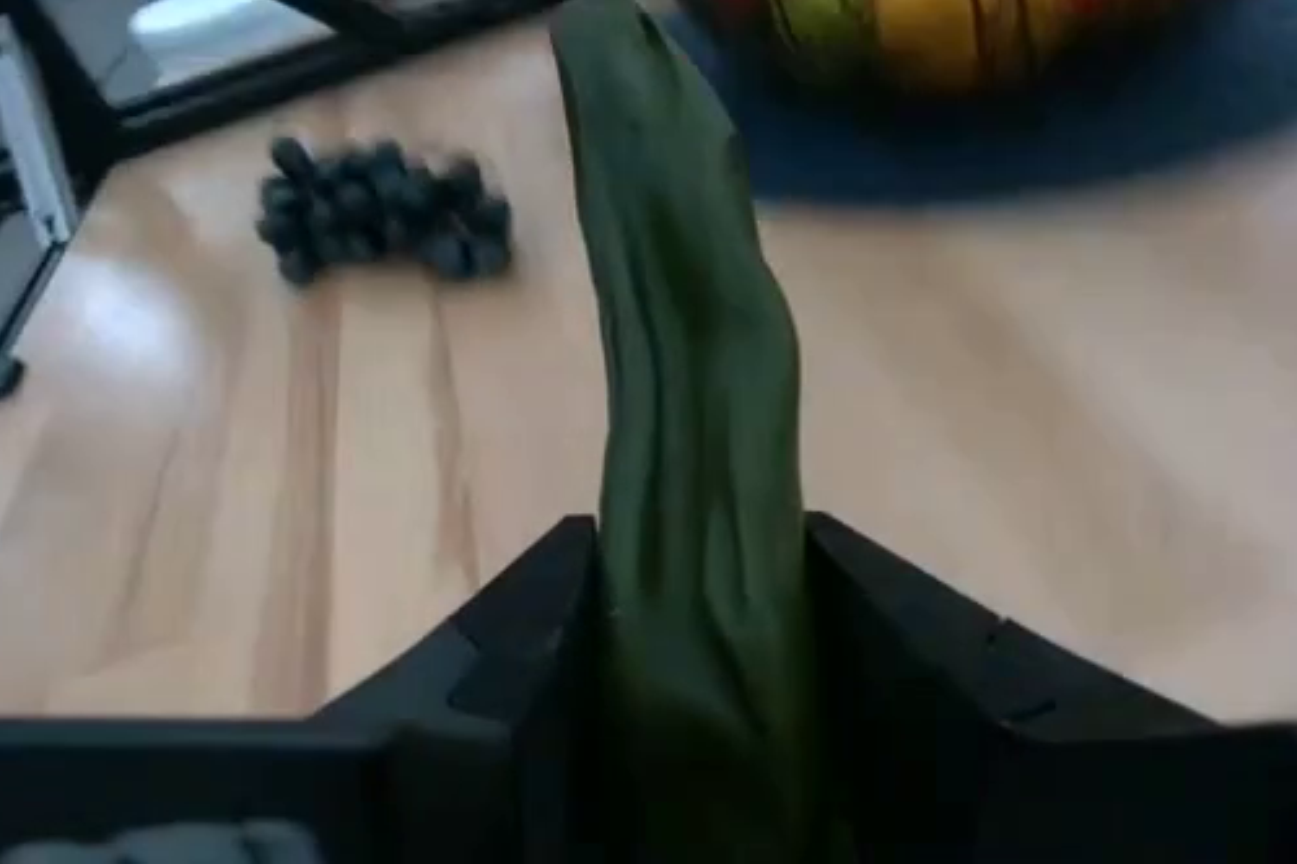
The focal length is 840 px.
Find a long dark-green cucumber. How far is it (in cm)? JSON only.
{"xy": [683, 398], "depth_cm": 9.4}
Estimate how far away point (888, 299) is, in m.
0.292
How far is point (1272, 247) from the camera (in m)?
0.265
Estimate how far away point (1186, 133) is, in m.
0.314
